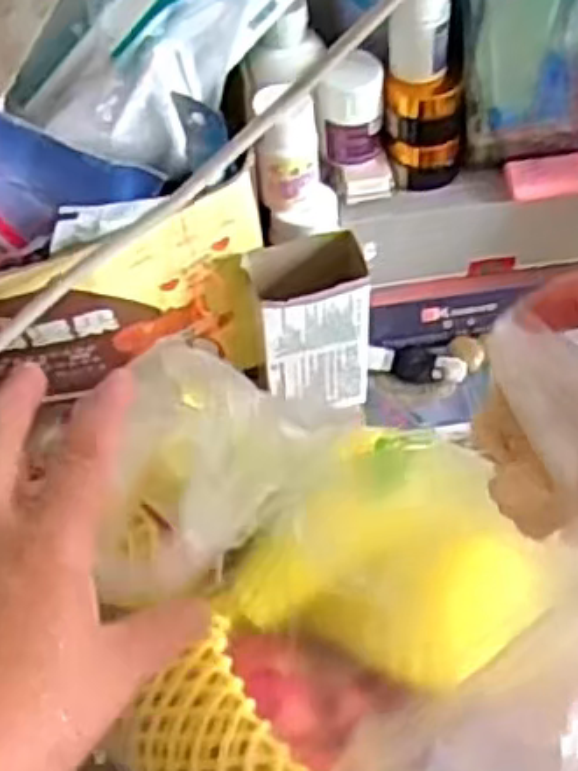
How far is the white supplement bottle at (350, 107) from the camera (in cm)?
57.5
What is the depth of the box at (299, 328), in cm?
59.1
